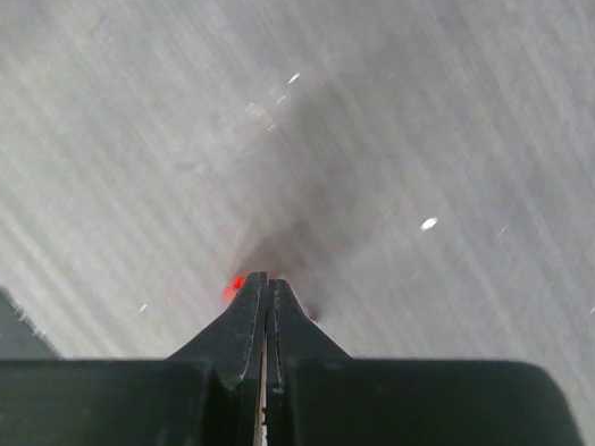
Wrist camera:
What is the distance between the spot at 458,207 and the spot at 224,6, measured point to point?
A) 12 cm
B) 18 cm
A
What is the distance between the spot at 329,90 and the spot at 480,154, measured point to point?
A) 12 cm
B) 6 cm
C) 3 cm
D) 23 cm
B
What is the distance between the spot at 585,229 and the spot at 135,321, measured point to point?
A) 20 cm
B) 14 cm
A
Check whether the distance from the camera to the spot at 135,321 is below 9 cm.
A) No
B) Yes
A
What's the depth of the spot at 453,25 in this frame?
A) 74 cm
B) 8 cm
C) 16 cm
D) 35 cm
C
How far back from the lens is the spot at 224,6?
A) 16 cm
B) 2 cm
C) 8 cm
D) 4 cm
A
